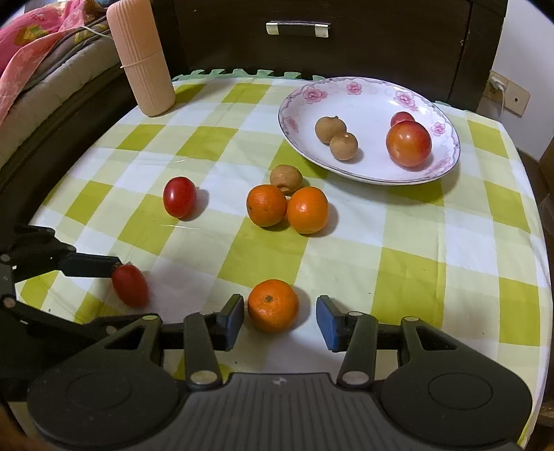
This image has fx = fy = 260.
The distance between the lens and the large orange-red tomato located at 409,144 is 7.5in.
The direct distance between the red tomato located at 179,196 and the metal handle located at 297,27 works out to 11.3in.
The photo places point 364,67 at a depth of 11.6in.
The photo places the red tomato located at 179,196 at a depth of 8.0in.
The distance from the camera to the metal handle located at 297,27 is 10.4in.
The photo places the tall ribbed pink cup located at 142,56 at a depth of 9.1in.
